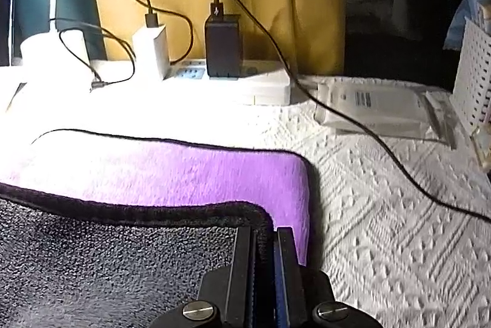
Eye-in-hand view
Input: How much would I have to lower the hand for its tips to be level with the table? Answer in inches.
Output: The drop is 4.3 in.
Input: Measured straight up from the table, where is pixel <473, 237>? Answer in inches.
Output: It's 0.0 in up.
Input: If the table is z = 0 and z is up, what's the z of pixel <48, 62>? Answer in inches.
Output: Its height is 2.1 in.
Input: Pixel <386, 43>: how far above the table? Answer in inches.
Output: It's 2.0 in up.
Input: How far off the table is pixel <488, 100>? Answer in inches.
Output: It's 1.8 in up.
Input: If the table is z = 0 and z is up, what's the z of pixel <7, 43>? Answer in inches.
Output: It's 3.0 in up.
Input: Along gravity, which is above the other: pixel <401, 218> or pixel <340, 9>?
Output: Pixel <340, 9> is higher.
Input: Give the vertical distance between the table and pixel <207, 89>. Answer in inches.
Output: It's 0.7 in up.
